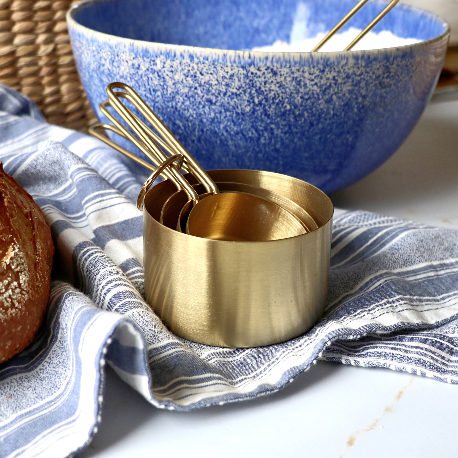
Tell me the distance between point (349,103) and the gold wire handle at (142,139). Answer in m. Digits only.

0.109

camera to point (97,325) distance pls
Answer in m. Digits only.

0.317

Pick the farther one: point (25,307) or the gold wire handle at (142,139).

gold wire handle at (142,139)

